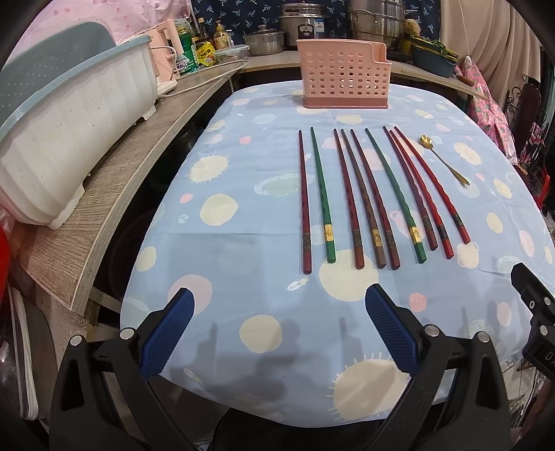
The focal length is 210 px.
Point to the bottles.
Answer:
(219,35)

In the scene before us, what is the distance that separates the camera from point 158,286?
19.6 centimetres

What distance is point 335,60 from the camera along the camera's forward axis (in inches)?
11.59

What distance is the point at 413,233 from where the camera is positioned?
0.19m

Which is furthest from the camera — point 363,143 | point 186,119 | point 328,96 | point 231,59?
point 231,59

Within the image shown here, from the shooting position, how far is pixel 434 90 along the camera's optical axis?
1.940 ft

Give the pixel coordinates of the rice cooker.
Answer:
(302,28)

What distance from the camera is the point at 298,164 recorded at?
27.6 cm

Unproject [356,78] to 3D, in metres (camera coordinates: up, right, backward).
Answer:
(0.281, 0.149, -0.319)

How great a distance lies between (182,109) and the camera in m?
0.33

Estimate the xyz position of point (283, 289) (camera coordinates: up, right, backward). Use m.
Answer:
(-0.056, 0.005, -0.182)

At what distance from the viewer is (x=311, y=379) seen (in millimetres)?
131

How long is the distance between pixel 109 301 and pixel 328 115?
46.9 cm

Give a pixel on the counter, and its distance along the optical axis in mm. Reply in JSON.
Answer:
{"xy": [145, 138], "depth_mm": 278}

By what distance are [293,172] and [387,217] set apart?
0.13 m

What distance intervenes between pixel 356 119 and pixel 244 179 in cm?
23.6

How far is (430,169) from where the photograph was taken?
0.24 metres

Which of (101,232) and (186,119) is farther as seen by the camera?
(186,119)

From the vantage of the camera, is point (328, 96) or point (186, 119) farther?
point (328, 96)

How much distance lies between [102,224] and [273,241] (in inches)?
7.44

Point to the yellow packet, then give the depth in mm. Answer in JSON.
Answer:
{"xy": [207, 56], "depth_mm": 748}
